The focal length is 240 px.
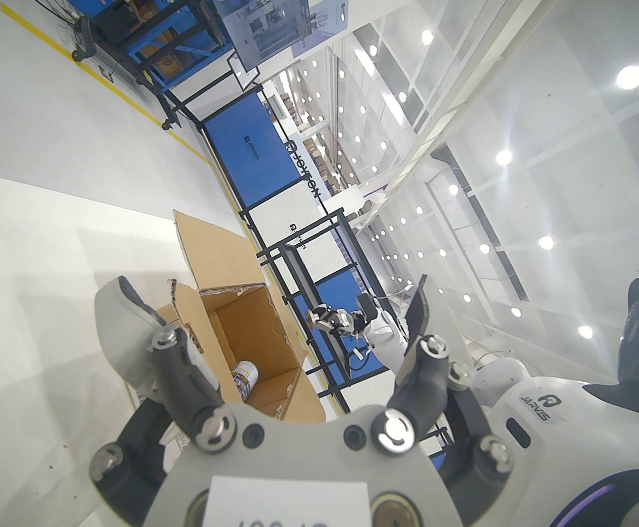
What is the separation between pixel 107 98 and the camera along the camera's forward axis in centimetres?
168.8

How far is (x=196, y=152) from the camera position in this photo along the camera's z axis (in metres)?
3.010

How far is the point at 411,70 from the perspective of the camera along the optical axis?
391.2 centimetres

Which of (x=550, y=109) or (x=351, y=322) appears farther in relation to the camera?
(x=550, y=109)

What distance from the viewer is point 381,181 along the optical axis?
5.383 metres

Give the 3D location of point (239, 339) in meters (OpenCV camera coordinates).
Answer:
(-0.170, 0.183, 0.612)

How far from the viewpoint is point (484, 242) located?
4735 millimetres

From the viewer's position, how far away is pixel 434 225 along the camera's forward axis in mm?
5686

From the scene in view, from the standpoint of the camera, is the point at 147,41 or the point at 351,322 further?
the point at 147,41

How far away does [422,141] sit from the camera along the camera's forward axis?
438.7cm

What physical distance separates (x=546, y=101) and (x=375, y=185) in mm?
3027

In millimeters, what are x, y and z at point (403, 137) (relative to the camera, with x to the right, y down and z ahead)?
(1974, -2635, 4729)

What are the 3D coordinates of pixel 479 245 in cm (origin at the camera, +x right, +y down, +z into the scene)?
(361.6, -46.0, 484.1)

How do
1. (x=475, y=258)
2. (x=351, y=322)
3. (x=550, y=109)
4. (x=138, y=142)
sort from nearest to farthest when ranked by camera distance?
(x=351, y=322), (x=138, y=142), (x=550, y=109), (x=475, y=258)

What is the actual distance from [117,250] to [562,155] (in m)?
5.029

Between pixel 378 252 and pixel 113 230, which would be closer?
pixel 113 230

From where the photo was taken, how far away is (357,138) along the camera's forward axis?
220.61 inches

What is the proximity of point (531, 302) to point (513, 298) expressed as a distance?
1.113 ft

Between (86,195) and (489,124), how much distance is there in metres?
5.310

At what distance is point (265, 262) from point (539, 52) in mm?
4571

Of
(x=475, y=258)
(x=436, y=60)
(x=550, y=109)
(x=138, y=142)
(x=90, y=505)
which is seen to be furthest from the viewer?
(x=475, y=258)

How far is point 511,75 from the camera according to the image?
3177mm

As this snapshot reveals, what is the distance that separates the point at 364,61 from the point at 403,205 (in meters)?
3.236
